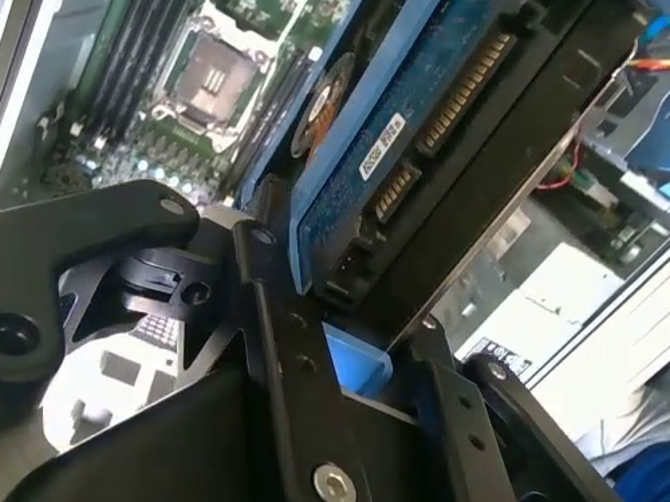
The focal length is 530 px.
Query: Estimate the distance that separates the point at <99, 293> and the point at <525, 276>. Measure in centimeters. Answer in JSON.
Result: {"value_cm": 32.7}
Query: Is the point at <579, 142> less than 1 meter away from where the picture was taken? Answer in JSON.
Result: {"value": true}
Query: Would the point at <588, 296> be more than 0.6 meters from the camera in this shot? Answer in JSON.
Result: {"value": false}
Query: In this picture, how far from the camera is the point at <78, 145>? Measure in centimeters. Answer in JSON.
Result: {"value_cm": 44.3}
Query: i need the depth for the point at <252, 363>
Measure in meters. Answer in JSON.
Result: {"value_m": 0.085}
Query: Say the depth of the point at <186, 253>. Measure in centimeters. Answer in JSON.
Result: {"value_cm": 10.5}
